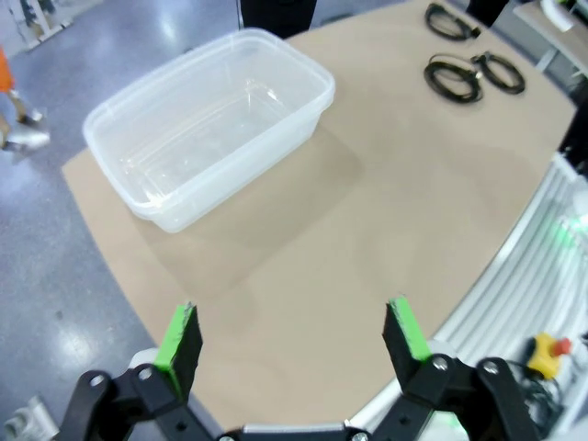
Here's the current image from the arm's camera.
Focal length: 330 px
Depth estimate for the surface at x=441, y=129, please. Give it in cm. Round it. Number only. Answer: 58
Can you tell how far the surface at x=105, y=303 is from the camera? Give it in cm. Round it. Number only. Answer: 123
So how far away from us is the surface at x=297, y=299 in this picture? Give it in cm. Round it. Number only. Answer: 43
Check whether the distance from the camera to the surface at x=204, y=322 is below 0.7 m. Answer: yes
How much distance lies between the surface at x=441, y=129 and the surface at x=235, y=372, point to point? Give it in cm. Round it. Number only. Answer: 55
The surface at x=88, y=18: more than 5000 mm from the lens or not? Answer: no
